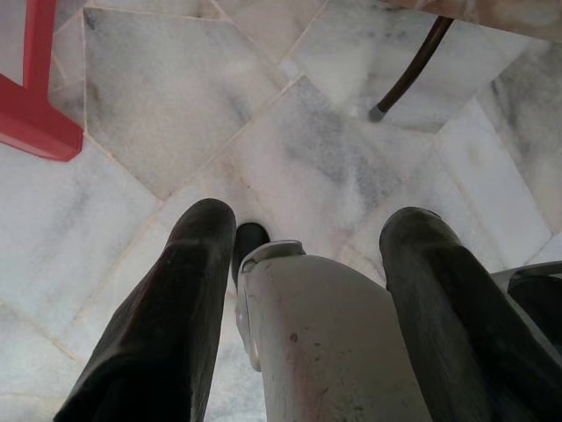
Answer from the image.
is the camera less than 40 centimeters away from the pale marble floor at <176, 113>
no

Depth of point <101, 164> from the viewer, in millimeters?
roughly 590 millimeters

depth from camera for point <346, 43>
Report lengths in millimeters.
roughly 641 millimeters

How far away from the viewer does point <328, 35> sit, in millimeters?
roughly 636 millimeters

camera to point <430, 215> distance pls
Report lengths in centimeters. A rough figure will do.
roughly 10 centimeters

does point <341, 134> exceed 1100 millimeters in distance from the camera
no

